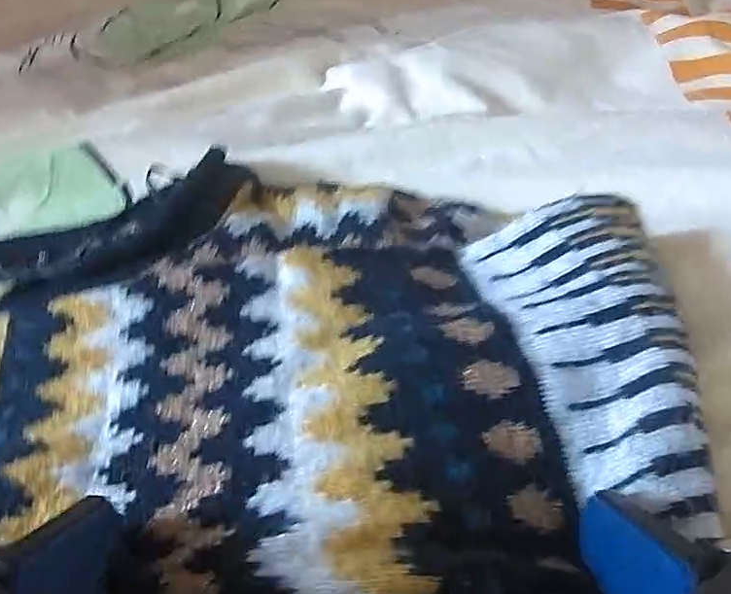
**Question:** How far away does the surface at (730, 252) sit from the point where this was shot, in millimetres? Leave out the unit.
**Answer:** 219

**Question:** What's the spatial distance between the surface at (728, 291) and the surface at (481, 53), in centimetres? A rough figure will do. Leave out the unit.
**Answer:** 23

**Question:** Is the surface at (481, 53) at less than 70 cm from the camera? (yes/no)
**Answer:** yes

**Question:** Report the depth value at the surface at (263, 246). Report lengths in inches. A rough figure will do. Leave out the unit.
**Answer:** 9

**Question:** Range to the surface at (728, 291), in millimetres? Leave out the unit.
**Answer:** 201

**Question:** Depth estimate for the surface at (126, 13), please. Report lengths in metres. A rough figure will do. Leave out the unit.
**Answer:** 0.72

